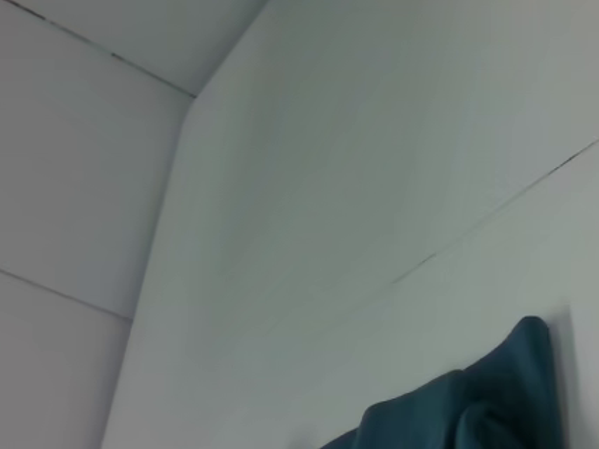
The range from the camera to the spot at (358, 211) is 62 centimetres.
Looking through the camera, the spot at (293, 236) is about 70 centimetres away.
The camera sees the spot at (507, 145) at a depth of 48 centimetres.
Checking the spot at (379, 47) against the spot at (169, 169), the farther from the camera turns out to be the spot at (169, 169).
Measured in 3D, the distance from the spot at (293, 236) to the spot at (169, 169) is 52 centimetres.
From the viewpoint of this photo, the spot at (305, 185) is 73 centimetres away.
